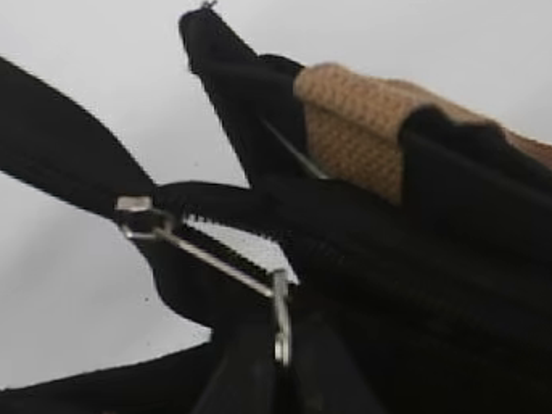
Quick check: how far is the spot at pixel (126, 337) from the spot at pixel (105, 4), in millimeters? About 201 millimeters.
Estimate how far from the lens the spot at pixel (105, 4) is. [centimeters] That's 45.2 centimeters.
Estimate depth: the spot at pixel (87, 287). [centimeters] I'd estimate 37.3 centimeters.
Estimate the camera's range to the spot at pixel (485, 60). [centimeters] 35.4 centimeters or so.
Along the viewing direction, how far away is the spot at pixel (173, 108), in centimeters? Roughly 40.3 centimeters.
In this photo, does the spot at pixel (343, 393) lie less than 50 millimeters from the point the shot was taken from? No
